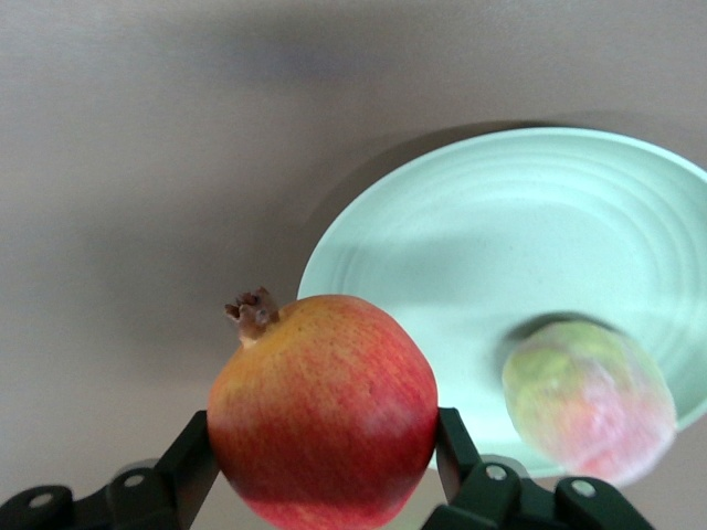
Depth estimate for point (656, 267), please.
8.1 inches.
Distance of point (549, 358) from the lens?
8.2 inches.
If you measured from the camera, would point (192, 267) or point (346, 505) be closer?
Point (346, 505).
